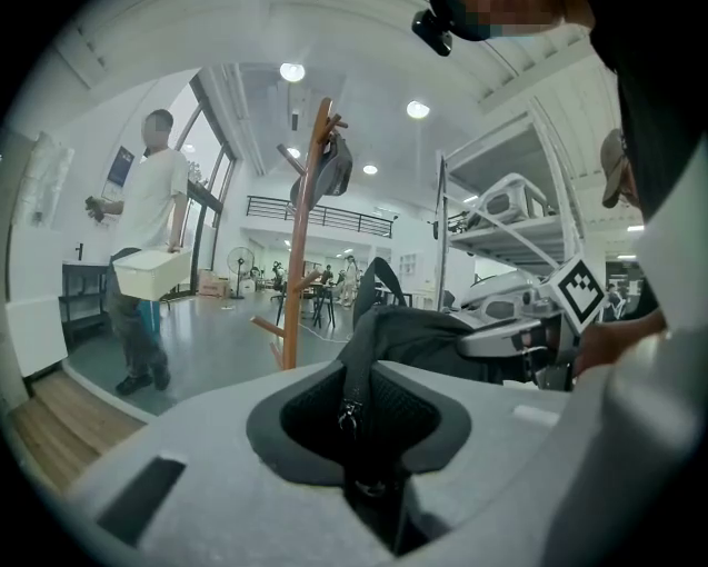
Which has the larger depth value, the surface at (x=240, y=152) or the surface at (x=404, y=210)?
surface at (x=404, y=210)
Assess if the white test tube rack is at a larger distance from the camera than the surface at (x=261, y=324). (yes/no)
not visible
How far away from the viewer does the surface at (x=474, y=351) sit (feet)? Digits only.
0.5
